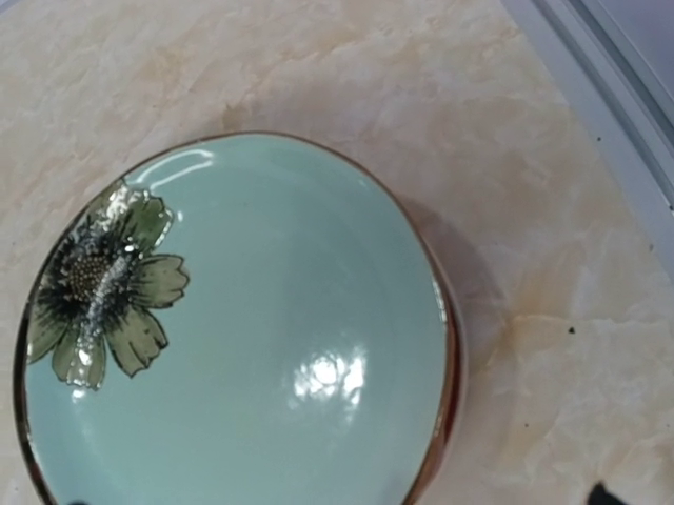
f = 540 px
Quick one: depth of point (181, 464)?
(1) 0.216 metres
(2) 0.443 metres
1
Point (524, 137) and point (132, 452): which of them is farther from the lens?
(1) point (132, 452)
(2) point (524, 137)
2
Find the distance between point (248, 447) and the camera.
(1) 0.100 metres
(2) 0.451 metres
(3) 0.047 metres
(4) 0.212 metres
4
Given point (121, 114) and point (252, 340), return the one closer to the camera.
(1) point (252, 340)
(2) point (121, 114)
1
How far away does point (215, 266) sit from the point where this was shot?
(1) 0.236 metres
(2) 0.347 metres
(3) 0.511 metres
(4) 0.160 metres
1
how far away is point (181, 464) from point (132, 452)
(1) 0.025 metres
(2) 0.012 metres
(3) 0.003 metres
(4) 0.006 metres
1
